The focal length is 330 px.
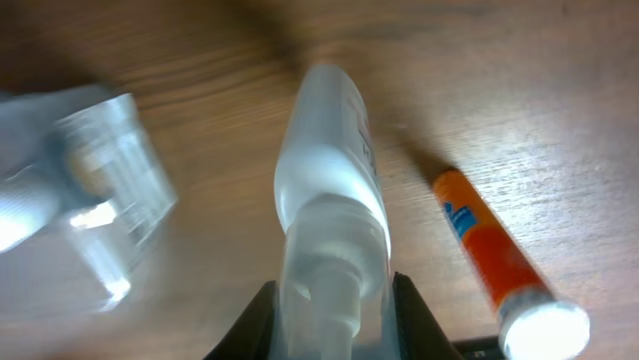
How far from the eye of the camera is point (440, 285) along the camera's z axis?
30.9 centimetres

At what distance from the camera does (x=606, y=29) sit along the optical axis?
0.204m

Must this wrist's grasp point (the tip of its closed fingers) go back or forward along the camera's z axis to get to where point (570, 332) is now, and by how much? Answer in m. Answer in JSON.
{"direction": "forward", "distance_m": 0.039}

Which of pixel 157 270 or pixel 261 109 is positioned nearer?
pixel 261 109

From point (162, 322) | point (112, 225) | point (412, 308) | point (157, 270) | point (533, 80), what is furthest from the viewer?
point (162, 322)

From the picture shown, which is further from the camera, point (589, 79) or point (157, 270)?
point (157, 270)

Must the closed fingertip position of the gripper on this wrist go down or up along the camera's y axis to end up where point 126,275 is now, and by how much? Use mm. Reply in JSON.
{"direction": "down", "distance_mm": 24}

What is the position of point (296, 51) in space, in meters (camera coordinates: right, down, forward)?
(-0.014, -0.086, 0.220)

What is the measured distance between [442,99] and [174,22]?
0.191 metres

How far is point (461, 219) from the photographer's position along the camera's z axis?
205mm

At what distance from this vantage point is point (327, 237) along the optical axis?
3.44 inches

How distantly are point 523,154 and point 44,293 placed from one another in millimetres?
341

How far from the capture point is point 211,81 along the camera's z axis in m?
0.232

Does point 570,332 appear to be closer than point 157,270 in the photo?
Yes

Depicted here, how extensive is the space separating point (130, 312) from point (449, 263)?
1.110 feet

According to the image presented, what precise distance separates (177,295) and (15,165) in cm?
22.0

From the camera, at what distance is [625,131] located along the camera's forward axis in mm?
232

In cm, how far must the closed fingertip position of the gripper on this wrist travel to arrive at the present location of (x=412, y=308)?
3.1

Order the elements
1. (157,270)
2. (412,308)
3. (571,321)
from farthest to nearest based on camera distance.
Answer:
(157,270)
(571,321)
(412,308)

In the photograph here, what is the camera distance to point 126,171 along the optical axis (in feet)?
0.723

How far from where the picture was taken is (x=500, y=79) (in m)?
0.221

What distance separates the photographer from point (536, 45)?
8.26 inches

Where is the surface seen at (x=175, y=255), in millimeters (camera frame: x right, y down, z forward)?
(-136, 73, 310)

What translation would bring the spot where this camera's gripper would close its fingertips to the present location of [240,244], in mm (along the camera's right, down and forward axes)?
(-70, 26, 204)

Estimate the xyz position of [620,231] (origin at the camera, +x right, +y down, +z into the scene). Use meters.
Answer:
(0.256, 0.044, 0.271)

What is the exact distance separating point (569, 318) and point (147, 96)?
0.280 meters

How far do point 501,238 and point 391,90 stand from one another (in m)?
0.118
